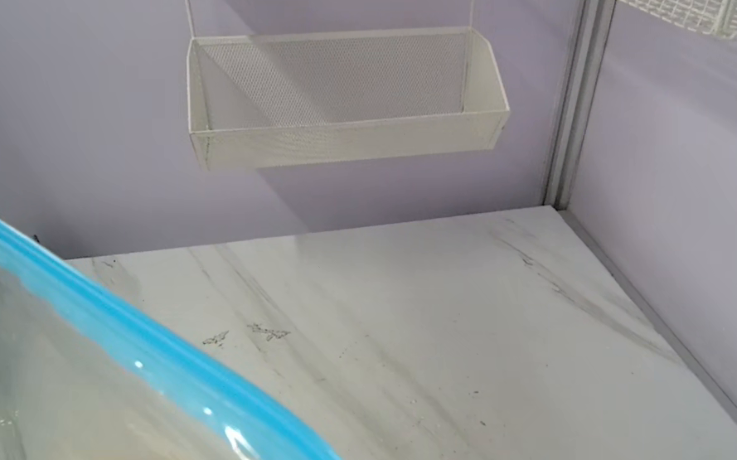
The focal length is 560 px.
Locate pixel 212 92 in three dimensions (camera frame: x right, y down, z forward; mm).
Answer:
(-176, -143, 654)

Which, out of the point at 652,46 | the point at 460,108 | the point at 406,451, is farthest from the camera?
the point at 460,108

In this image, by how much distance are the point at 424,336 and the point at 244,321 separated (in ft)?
0.64

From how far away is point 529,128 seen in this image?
0.78m

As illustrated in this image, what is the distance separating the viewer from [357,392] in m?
0.52

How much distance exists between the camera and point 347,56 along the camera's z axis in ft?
2.17

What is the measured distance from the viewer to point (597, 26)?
713 millimetres

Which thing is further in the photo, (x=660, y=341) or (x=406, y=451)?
(x=660, y=341)

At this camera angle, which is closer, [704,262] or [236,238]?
[704,262]

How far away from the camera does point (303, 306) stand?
0.63 metres

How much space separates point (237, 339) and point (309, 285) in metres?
0.11

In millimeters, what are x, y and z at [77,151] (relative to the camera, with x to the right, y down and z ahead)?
(-349, -86, 690)

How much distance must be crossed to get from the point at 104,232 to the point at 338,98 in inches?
13.76

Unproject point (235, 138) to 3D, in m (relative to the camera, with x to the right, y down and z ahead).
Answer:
(-0.130, -0.083, 0.564)

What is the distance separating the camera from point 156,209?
739 mm

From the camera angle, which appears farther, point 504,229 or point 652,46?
point 504,229

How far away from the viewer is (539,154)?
80.3cm

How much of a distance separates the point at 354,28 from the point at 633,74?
33.2cm

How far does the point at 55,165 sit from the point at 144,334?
26.78 inches

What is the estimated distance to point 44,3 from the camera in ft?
2.02

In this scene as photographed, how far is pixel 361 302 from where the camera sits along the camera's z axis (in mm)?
633

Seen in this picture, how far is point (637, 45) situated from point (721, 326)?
313 millimetres

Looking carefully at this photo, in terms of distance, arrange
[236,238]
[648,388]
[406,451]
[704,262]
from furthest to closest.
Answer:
[236,238] → [704,262] → [648,388] → [406,451]
